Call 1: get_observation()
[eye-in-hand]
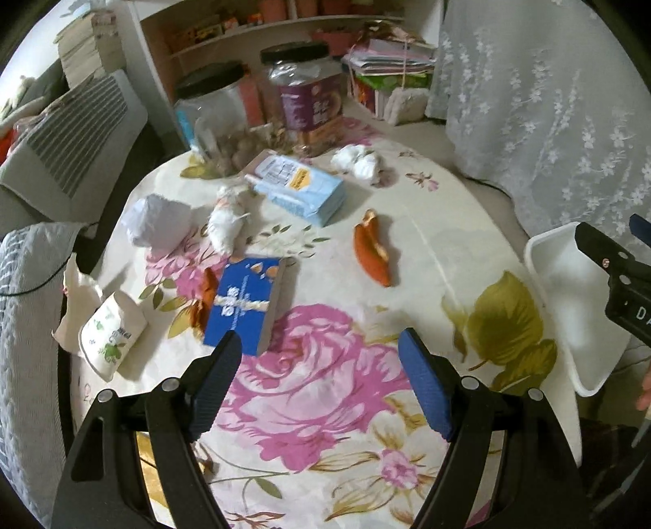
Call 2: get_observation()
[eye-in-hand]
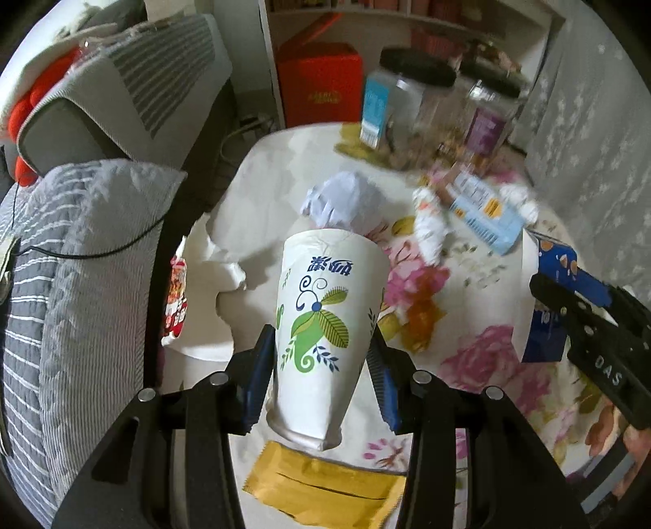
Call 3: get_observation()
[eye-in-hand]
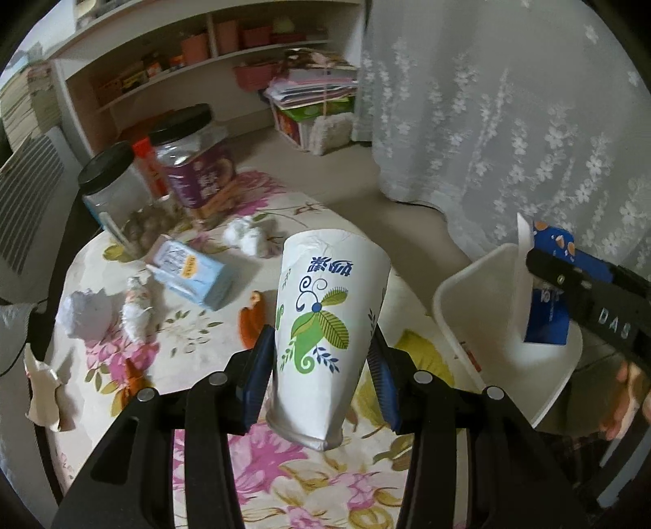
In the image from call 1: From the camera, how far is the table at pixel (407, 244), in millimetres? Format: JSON {"value_mm": 255}
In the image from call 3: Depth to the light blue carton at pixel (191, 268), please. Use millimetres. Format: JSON {"value_mm": 269}
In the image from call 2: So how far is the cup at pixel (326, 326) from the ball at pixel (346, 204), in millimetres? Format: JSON {"value_mm": 155}
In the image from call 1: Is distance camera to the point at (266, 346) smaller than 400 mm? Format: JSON {"value": true}
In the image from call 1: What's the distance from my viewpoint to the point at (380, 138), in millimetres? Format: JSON {"value_mm": 363}
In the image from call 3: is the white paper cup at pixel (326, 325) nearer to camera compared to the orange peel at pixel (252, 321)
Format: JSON {"value": true}
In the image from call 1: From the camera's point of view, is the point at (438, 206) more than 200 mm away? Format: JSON {"value": true}
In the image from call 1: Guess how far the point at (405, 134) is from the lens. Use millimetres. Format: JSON {"value_mm": 811}
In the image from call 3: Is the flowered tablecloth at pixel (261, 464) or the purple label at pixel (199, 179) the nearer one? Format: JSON {"value": "flowered tablecloth"}
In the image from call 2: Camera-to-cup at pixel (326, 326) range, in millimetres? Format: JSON {"value_mm": 82}
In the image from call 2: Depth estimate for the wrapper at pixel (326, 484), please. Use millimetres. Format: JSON {"value_mm": 153}
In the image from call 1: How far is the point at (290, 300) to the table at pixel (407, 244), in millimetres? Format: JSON {"value_mm": 135}
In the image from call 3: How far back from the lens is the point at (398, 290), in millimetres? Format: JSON {"value_mm": 284}
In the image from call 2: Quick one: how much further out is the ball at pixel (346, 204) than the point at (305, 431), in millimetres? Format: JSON {"value_mm": 143}
